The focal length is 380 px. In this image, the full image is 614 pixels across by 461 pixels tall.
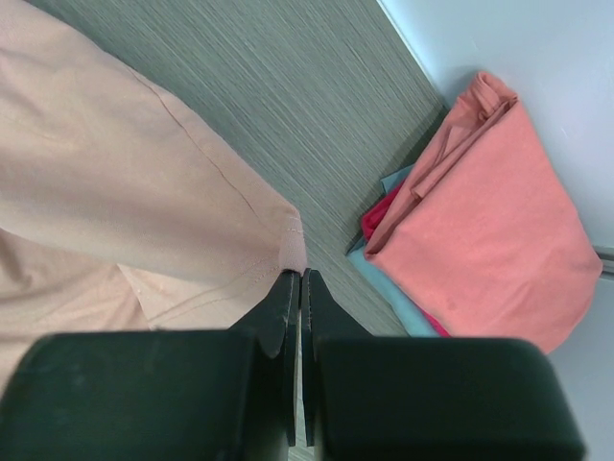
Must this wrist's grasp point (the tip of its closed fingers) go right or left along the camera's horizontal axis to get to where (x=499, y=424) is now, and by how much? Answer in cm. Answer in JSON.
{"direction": "right", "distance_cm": 1.8}

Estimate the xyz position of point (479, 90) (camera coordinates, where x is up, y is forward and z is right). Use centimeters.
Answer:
(14.4, 38.5, 17.6)

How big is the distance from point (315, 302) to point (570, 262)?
43.4cm

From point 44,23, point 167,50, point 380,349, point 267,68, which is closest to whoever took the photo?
point 380,349

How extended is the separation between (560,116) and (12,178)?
0.48m

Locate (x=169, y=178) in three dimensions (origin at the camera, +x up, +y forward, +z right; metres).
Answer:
(0.036, 0.258, -0.096)

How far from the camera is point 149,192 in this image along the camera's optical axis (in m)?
0.26

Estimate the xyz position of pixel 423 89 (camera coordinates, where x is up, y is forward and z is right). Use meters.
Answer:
(0.160, 0.427, 0.131)

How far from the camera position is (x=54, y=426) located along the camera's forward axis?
0.097 feet

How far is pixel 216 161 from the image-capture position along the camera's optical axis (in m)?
0.26

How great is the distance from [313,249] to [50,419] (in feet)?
1.19

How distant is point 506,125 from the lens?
37.5cm

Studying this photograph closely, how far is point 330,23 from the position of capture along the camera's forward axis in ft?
1.22

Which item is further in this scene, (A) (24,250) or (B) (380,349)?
(A) (24,250)

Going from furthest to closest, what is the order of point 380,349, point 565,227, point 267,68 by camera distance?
1. point 565,227
2. point 267,68
3. point 380,349

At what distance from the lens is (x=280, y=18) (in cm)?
34.9

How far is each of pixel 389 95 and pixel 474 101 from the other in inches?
3.53

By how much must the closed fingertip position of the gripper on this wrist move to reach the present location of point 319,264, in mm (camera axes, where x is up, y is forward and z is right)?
(-18, 248, 15)

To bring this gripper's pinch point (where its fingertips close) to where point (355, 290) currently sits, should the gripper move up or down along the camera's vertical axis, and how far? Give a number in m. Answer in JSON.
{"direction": "down", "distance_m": 0.049}

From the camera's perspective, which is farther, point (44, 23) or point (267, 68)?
point (267, 68)

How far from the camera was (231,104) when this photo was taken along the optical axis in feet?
1.11

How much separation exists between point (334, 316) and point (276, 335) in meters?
0.02

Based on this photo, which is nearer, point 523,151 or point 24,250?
point 24,250

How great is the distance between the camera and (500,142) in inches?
14.82

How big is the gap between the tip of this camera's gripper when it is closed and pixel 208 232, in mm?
127

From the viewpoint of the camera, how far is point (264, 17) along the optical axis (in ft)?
1.13

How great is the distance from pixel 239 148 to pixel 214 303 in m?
0.15
